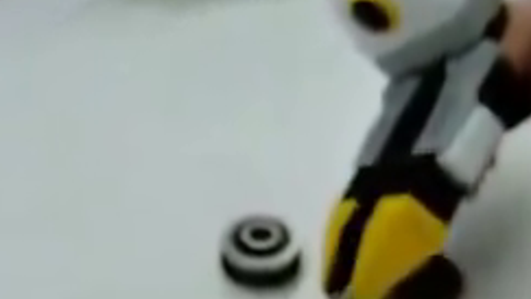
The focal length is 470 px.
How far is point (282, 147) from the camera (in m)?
0.351
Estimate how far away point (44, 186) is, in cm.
30.2
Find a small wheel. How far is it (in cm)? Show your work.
Location: (261, 258)
Endpoints: (221, 253), (300, 253)
Size in pixels = 300 − 221 = 79 px
Actual size ≈ 4.0 cm
Distance = focal length × actual size ÷ size in pixels = 470 × 4.0 ÷ 79 = 23.8 cm
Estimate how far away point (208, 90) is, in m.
0.436
